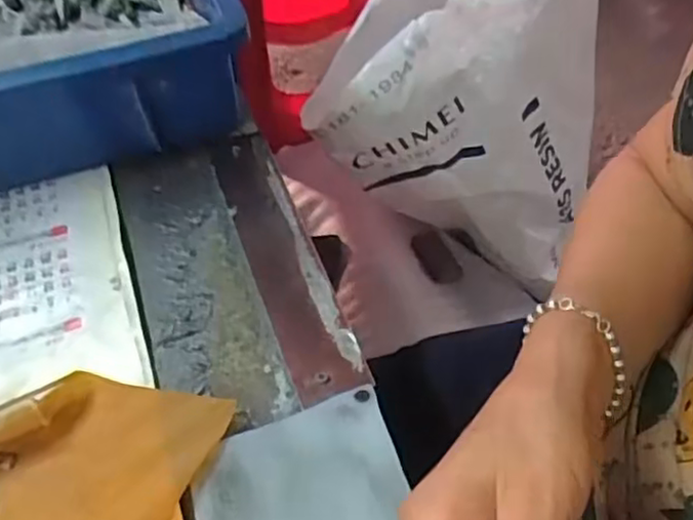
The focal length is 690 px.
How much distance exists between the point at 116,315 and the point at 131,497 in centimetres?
10.8

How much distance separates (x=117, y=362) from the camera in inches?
14.29

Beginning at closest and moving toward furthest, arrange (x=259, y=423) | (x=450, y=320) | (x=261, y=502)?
(x=261, y=502), (x=259, y=423), (x=450, y=320)

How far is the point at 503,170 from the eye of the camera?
0.893 meters

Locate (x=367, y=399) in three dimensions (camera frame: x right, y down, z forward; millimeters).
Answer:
(11, 69, 330)

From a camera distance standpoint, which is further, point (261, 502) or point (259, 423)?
point (259, 423)

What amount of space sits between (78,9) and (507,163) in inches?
20.45

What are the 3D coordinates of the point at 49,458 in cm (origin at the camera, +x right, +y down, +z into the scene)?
(-13.8, 9.5, 33.3)

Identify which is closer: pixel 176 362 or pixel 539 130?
pixel 176 362

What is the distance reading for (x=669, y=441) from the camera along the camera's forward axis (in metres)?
0.319

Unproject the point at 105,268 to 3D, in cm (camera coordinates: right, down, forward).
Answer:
(-13.2, 0.8, 40.7)

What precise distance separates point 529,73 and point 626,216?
0.498 m

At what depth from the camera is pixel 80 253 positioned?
0.419m

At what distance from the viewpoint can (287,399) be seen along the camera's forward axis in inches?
13.57

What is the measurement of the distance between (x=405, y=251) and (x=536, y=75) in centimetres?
42.7

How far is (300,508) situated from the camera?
292 millimetres

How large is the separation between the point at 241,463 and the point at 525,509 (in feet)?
0.467

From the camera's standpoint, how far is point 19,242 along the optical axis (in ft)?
1.416

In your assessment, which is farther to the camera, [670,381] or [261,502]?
[670,381]

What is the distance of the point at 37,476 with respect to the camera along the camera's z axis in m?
0.328

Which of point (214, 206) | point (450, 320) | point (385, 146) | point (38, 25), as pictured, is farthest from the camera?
point (450, 320)

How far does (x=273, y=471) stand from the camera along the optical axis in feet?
1.011

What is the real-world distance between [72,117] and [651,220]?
326mm
